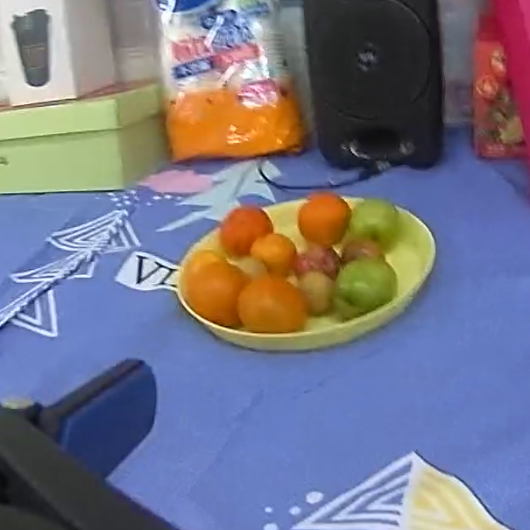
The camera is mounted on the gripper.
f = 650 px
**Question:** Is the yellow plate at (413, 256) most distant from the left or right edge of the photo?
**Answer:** left

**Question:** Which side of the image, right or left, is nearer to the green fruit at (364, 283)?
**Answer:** right

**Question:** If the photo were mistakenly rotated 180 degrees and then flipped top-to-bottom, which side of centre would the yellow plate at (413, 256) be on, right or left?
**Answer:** left

